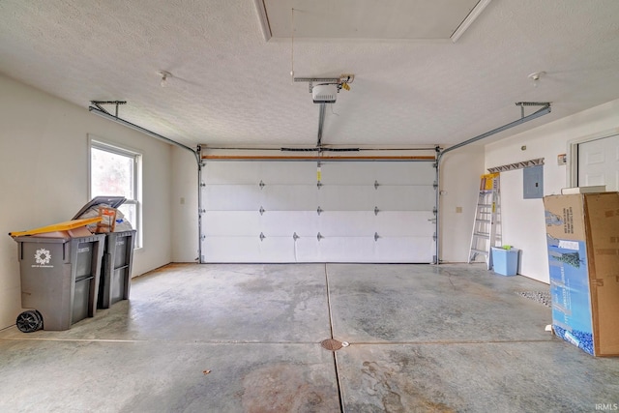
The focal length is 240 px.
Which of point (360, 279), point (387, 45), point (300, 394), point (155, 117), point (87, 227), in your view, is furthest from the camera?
point (360, 279)

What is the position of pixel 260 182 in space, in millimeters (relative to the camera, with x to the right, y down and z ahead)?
(-1047, -518, 5141)

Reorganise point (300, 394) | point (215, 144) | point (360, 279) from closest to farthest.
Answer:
point (300, 394)
point (360, 279)
point (215, 144)

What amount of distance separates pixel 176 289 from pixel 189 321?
121cm

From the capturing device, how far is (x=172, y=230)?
5.20 m

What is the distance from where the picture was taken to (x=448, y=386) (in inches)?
66.0

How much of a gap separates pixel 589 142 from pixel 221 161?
5.95 meters

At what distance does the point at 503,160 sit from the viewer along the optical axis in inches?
182

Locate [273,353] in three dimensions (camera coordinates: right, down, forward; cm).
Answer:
(-31, 124, 203)

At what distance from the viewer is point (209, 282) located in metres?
3.94

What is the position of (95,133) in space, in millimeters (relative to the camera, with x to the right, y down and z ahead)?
(-3000, -1016, 3357)

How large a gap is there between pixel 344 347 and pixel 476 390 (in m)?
0.96

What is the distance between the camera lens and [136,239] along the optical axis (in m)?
4.30

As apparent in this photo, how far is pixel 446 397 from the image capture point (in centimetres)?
158

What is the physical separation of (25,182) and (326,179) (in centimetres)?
429

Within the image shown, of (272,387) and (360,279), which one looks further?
(360,279)

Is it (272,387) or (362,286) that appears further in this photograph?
(362,286)

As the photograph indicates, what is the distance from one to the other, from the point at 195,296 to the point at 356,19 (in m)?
3.60

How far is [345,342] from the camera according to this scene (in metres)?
2.19

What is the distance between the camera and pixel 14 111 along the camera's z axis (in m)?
2.45

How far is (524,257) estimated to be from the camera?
4211 millimetres

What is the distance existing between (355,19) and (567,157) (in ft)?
12.7

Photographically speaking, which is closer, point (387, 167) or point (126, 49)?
point (126, 49)
